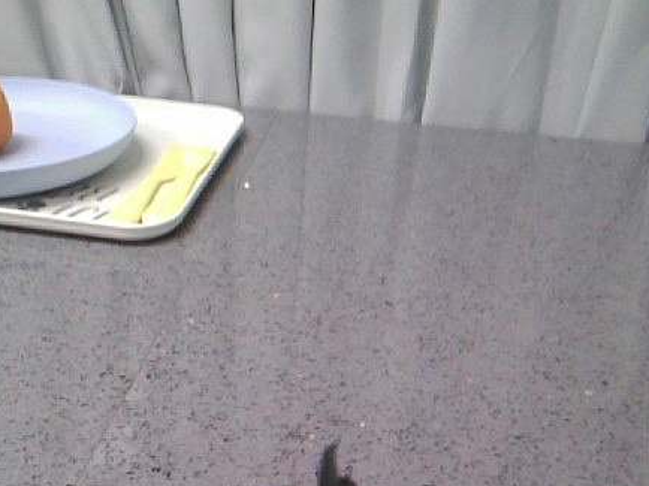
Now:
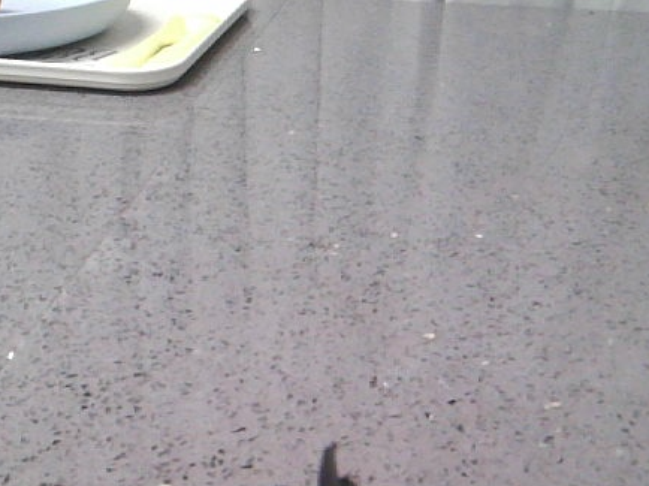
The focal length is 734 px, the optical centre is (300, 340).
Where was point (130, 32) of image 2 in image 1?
[131, 163]
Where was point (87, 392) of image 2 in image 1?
out of view
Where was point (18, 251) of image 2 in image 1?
[34, 441]
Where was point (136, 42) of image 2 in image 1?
[137, 179]
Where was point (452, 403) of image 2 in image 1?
out of view
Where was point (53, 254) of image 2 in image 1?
[64, 445]
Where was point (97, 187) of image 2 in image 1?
[103, 362]
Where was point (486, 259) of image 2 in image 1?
[440, 454]
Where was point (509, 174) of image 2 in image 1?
[465, 351]
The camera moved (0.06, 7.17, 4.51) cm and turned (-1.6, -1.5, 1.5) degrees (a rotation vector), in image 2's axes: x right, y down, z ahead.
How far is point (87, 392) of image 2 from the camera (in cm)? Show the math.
Same point in image 1: out of view, so can't triangulate
Depth by eye ≈ 21.4 cm
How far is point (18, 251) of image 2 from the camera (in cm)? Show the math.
Same point in image 1: (34, 441)
Lens distortion: small
With the camera's turn undone = (34, 441) rotated by (1.6, 1.5, -1.5) degrees = (59, 426)
Disparity in y = 426 − 251 = 175 px
Pixels from centre = 426 − 340 = 86 px
Depth = (focal length × move down − pixels from centre × move ahead) ÷ disparity = (734 × 7.17 − 86 × 4.51) ÷ 175 = (5262.78 − 387.86) ÷ 175 = 4874.92 ÷ 175 = 27.9 cm
